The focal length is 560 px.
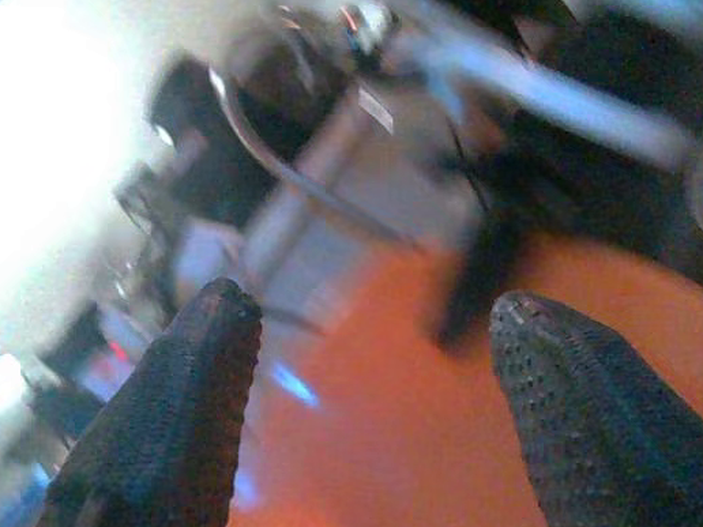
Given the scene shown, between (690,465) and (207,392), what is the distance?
58mm

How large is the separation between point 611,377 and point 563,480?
0.66 inches

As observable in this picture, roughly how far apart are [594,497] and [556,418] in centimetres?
1.2

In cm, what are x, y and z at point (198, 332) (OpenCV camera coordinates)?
(-2.2, 1.0, 7.8)

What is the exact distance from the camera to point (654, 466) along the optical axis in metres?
0.062

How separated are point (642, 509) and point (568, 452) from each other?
15mm

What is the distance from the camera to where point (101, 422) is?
6.4 centimetres

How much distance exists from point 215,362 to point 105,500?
0.024 metres

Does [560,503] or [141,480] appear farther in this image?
[560,503]

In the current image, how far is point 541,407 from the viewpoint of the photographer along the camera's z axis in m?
0.084

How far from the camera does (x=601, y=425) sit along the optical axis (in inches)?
2.67

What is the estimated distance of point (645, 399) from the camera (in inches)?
2.74

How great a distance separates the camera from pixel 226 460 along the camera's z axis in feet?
0.249

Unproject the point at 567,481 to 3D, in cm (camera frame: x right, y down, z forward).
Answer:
(3.0, 3.0, 7.6)

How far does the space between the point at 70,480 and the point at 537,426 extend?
0.216 feet

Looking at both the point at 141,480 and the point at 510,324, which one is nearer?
the point at 141,480

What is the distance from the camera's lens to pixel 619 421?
0.221ft

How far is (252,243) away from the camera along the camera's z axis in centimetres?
63.5

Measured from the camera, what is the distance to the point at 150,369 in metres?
0.071

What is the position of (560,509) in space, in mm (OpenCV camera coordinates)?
(29, 35, 78)

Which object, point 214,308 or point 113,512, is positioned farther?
point 214,308
